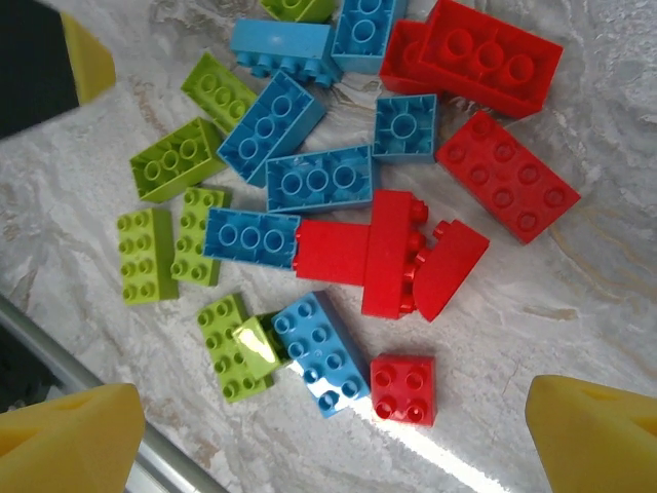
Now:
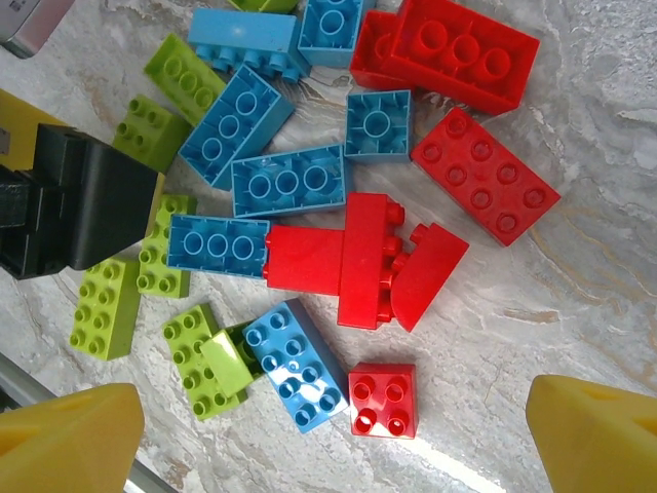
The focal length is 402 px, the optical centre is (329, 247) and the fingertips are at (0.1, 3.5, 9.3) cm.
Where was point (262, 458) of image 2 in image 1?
[285, 442]
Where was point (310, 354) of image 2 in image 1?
[334, 342]
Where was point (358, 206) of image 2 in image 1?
[384, 203]
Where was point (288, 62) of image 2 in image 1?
[322, 68]
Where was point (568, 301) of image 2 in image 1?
[587, 299]
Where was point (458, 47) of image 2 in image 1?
[483, 53]
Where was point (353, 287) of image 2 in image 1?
[377, 279]
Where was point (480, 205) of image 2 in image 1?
[502, 204]
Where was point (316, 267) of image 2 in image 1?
[343, 260]
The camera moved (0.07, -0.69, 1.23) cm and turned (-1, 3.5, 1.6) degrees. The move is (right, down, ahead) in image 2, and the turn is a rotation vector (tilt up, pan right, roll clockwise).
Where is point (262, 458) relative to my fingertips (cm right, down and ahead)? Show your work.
Same point in image 1: (285, 442)
Lens distortion: small
With the camera's turn undone = (285, 442) rotated by (1, -3.5, -1.6) degrees = (266, 436)
Parallax in y = 436 - 458 = -22 px
Pixels from centre = 436 - 247 = 189 px
Depth = (focal length * move down - pixels from centre * move ahead) / parallax = (402 * (-0.69) - 189 * 1.23) / (-22) = (-277.38 - 232.47) / (-22) = -509.85 / (-22) = 23.2 cm
Right of the camera ~ -3.9 cm
Down from the camera ~ 12.4 cm
From the fingertips = (right, down, depth) - fingertips = (-3.9, 12.4, 23.2) - (0.1, 3.5, 9.3) = (-4.0, 8.9, 13.9) cm
Would the fingertips close on that exact spot? no
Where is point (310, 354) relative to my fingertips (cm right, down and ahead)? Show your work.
Same point in image 1: (334, 342)
Lens distortion: small
With the camera's turn undone = (334, 342) rotated by (1, -3.5, -1.6) degrees = (312, 335)
Parallax in y = 335 - 354 = -19 px
Pixels from centre = 335 - 247 = 88 px
Depth = (focal length * move down - pixels from centre * move ahead) / parallax = (402 * (-0.69) - 88 * 1.23) / (-19) = (-277.38 - 108.24) / (-19) = -385.62 / (-19) = 20.3 cm
Right of the camera = (x - centre x) * depth / focal length = (310 - 329) * 20.3 / 402 = -1.0 cm
Down from the camera = (y - centre y) * depth / focal length = (354 - 247) * 20.3 / 402 = 5.4 cm
From the fingertips = (right, down, depth) - fingertips = (-1.0, 5.4, 20.3) - (0.1, 3.5, 9.3) = (-1.1, 1.9, 11.0) cm
Would the fingertips close on that exact spot? no
